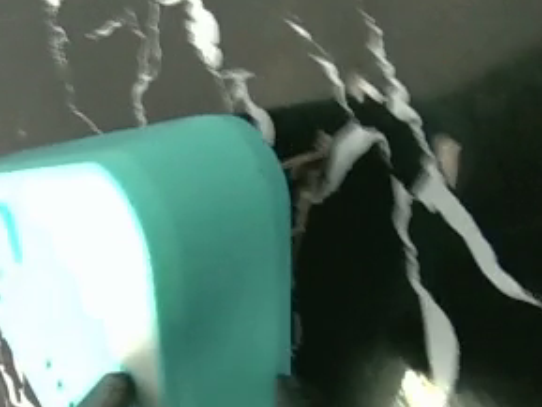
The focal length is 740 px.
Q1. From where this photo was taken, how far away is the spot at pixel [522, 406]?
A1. 13.3 centimetres

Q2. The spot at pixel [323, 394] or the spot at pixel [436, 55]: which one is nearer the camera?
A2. the spot at pixel [436, 55]

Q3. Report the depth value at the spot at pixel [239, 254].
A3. 12.9 centimetres

